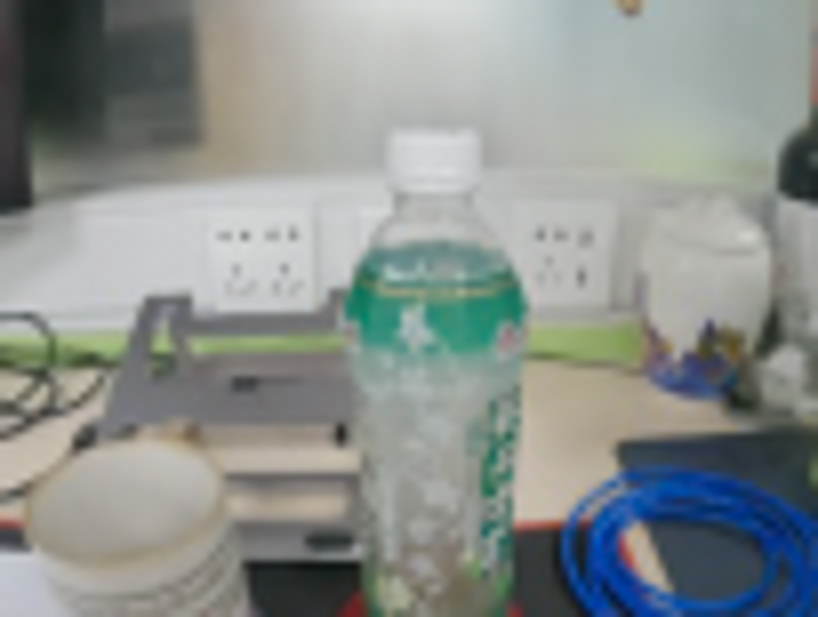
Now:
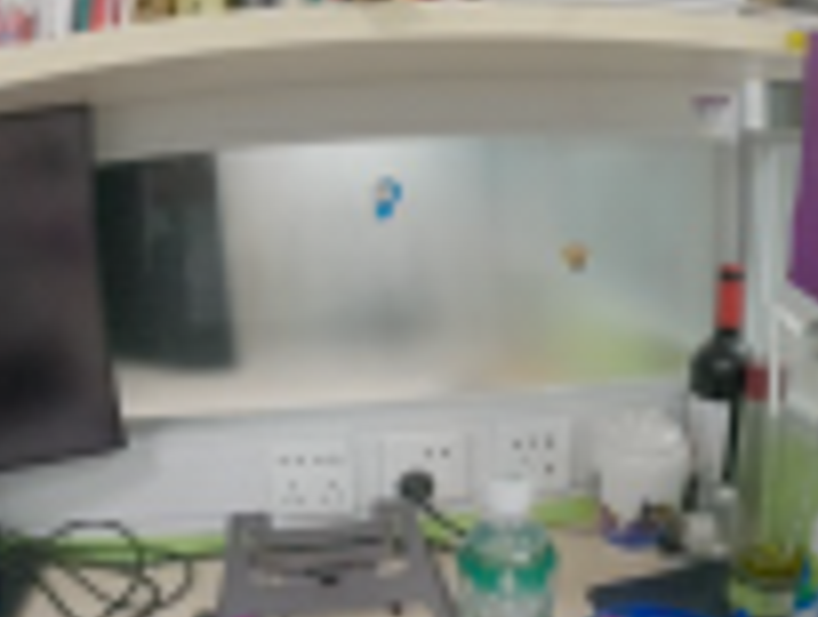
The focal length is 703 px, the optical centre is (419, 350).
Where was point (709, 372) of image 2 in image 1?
[804, 167]
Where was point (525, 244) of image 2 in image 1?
out of view
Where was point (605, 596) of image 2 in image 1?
[641, 455]
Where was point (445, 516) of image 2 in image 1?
hidden
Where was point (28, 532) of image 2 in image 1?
out of view
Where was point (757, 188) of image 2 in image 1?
out of view
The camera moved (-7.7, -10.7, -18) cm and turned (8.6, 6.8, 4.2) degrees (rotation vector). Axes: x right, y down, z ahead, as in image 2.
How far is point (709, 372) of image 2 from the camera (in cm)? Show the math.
Same point in image 1: (804, 167)
Lens distortion: too large to triangulate
Depth ≈ 67.3 cm
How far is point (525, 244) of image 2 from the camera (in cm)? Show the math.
Same point in image 1: out of view, so can't triangulate
Depth ≈ 69.7 cm
